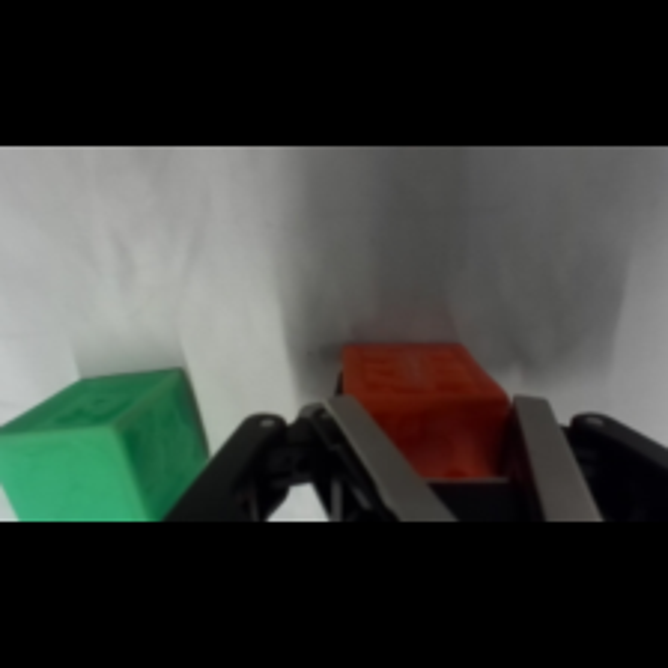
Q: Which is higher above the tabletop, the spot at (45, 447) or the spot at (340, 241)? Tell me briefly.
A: It's the spot at (45, 447).
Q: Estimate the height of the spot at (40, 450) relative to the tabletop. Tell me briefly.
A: It's 0.049 meters up.
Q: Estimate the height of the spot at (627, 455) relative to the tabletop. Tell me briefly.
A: It's 0.065 meters up.
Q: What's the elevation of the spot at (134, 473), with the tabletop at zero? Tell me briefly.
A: Its height is 0.046 meters.
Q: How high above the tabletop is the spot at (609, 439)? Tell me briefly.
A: It's 0.061 meters up.
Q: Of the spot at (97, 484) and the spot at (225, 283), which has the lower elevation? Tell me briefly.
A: The spot at (225, 283) is lower.
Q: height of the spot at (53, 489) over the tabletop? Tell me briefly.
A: It's 0.049 meters up.
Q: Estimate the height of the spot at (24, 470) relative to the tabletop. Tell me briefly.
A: It's 0.049 meters up.
